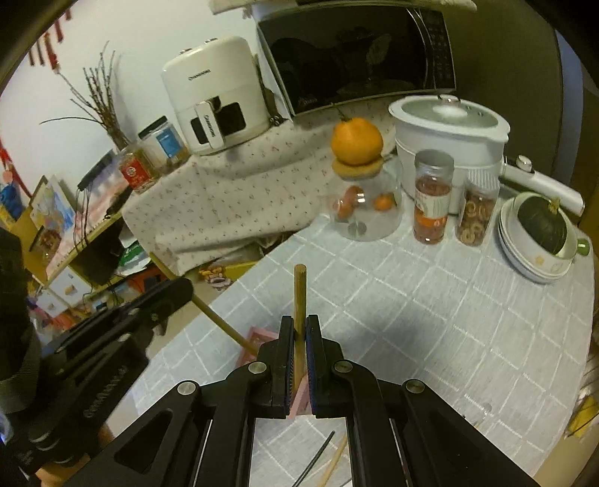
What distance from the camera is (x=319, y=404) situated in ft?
0.217

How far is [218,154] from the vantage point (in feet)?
1.667

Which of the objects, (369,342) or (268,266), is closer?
(369,342)

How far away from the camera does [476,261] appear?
11.62 inches

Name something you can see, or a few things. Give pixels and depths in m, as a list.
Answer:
- dark chopstick (322,447): 0.212 m

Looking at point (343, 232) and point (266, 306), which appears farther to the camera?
point (343, 232)

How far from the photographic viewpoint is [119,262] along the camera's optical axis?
0.702m

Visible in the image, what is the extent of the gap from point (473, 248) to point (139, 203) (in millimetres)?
802

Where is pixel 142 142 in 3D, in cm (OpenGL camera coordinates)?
(-43.1, 32.9, -45.2)

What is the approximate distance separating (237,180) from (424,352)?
559 millimetres

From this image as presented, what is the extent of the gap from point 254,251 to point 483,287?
0.612 m

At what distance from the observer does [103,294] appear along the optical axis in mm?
801

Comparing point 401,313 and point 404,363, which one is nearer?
point 404,363

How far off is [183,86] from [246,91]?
0.503 ft

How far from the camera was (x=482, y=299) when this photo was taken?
0.257 meters

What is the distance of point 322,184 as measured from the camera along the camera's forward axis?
58.7 cm

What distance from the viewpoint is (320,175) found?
57.5cm

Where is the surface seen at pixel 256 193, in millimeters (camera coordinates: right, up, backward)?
(-119, 187, -589)
